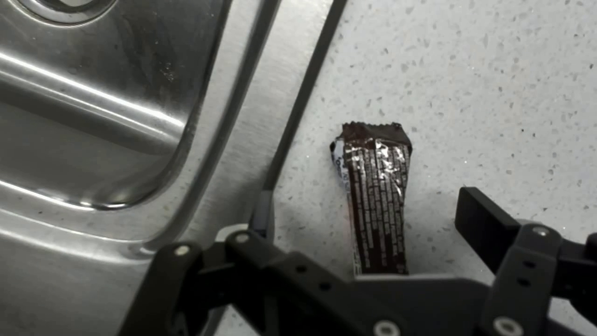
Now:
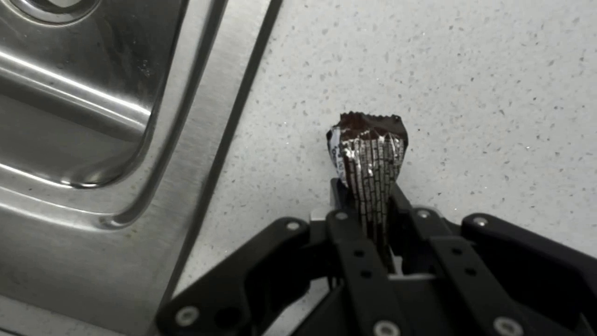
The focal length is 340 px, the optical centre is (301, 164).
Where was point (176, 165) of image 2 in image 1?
[221, 180]
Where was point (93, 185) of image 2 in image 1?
[120, 206]
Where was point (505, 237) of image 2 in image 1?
on the gripper
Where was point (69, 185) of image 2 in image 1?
[89, 207]
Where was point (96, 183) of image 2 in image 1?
[123, 202]
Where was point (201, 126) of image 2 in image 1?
[254, 131]
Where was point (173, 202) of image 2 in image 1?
[215, 226]
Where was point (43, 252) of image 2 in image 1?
[55, 289]
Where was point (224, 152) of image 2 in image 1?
[280, 162]
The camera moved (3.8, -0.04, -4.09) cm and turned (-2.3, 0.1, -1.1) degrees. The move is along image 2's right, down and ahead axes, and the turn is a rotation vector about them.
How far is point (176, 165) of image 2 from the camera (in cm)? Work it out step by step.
In image 1: (221, 180)
Lens distortion: small
With the camera's turn undone = (221, 180) rotated by (2.3, -0.1, 1.1) degrees = (220, 165)
Shift in x = 220 − 176 = 44 px
Pixels from centre = 220 − 301 = -81 px
Depth = (focal length × move right − pixels from centre × move ahead) ÷ shift = (340 × 3.8 − (-81) × (-4.09)) ÷ 44 = (1292 − 331.29) ÷ 44 = 960.71 ÷ 44 = 21.8 cm
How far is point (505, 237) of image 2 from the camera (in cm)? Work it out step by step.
In image 1: it moves with the camera, so can't triangulate
Estimated depth ≈ 11.1 cm
